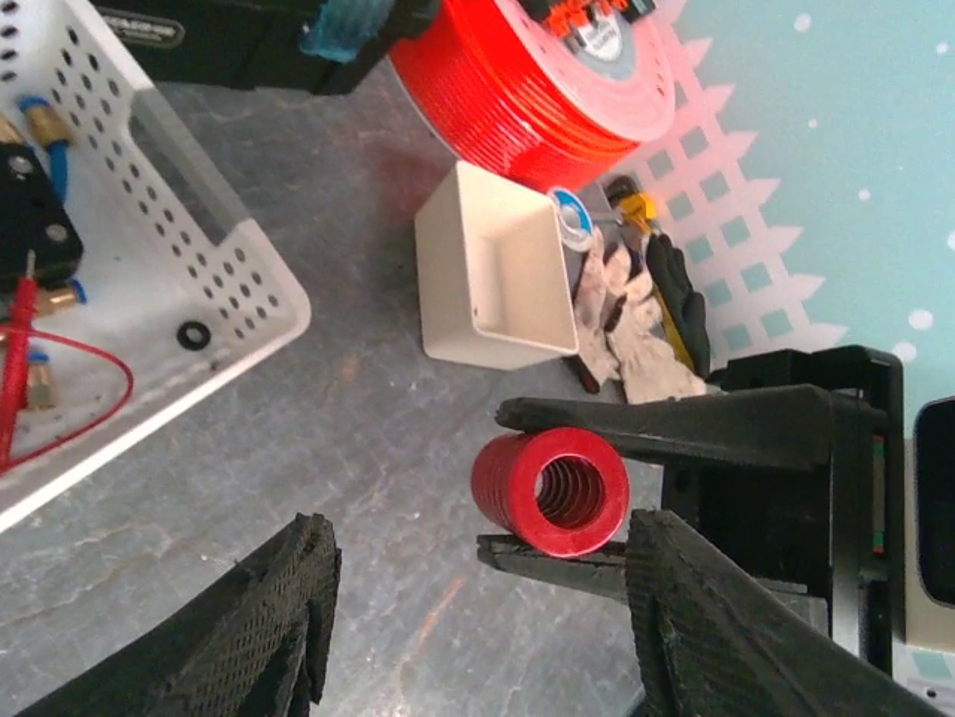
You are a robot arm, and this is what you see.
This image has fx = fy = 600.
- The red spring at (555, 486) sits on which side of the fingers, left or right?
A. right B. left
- A.
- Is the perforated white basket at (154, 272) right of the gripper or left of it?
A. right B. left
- B.
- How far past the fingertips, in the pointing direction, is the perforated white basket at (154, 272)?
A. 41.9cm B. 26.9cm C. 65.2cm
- B.
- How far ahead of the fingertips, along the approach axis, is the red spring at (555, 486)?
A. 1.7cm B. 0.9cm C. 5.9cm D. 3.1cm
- C.
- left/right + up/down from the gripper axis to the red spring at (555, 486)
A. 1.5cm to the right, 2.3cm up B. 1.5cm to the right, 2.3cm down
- B.
